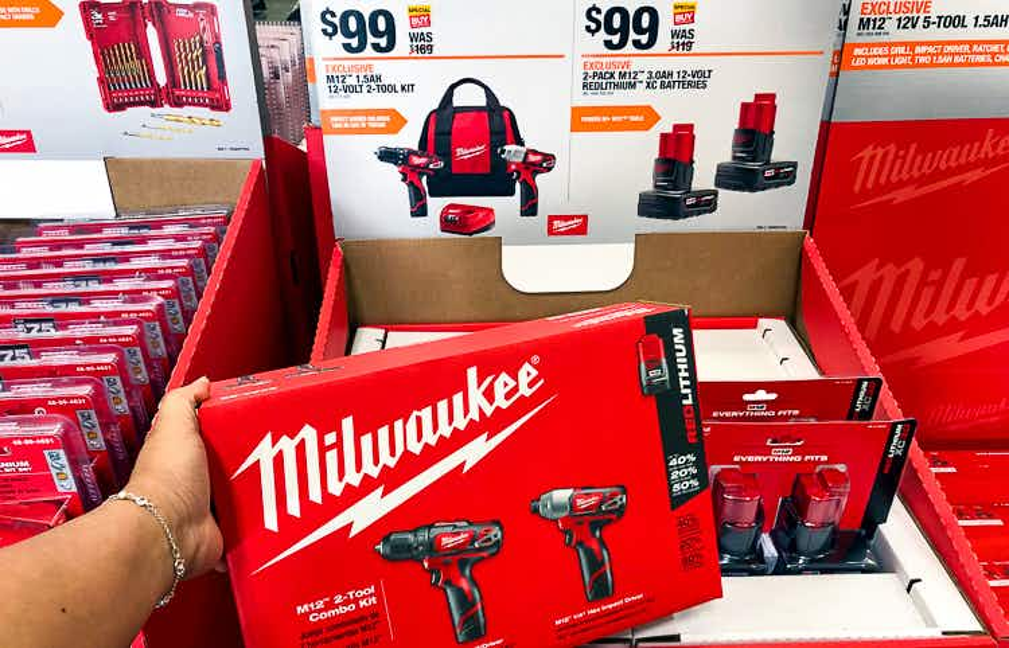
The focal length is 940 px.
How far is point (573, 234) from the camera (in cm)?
97.7
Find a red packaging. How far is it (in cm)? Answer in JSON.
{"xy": [811, 453], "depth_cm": 73.2}
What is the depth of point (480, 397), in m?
0.645
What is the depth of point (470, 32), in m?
0.880
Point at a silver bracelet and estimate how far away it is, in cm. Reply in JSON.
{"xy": [168, 537], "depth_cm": 58.1}
